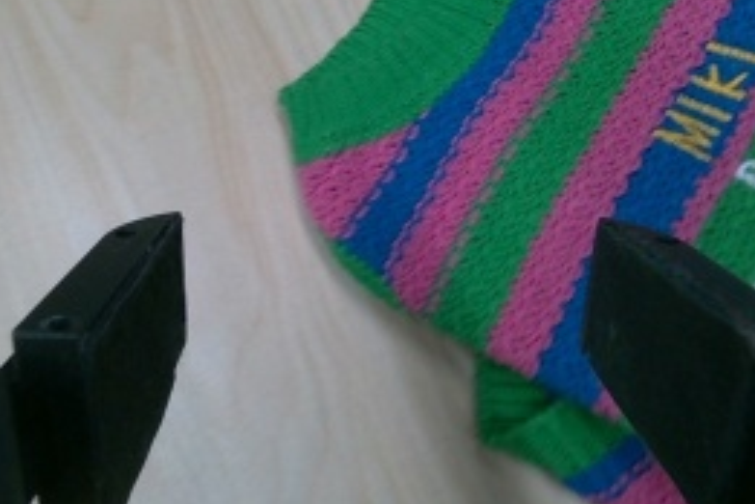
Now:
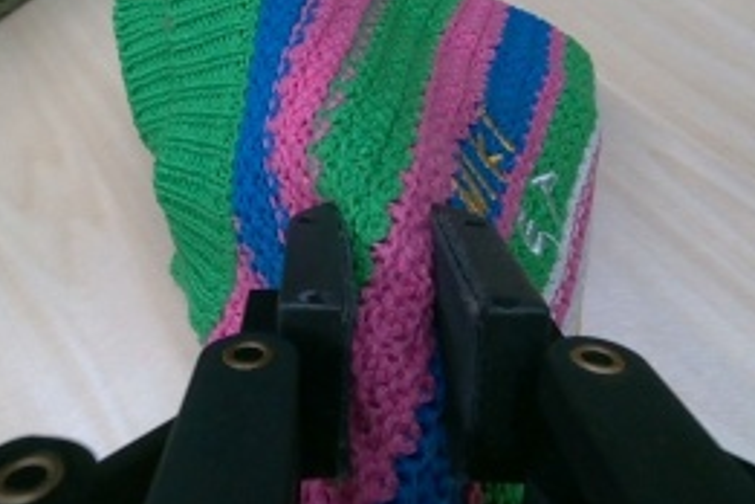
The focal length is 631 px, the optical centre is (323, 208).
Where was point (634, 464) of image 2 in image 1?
on the gripper
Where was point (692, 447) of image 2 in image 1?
on the gripper
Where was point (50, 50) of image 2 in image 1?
out of view
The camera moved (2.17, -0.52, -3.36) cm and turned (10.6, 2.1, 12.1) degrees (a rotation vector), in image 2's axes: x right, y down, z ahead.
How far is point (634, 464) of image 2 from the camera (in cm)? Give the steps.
Same point in image 1: it moves with the camera, so can't triangulate
Depth by eye ≈ 5.2 cm
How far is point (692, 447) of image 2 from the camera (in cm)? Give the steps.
Same point in image 1: it moves with the camera, so can't triangulate
Depth by eye ≈ 5.4 cm
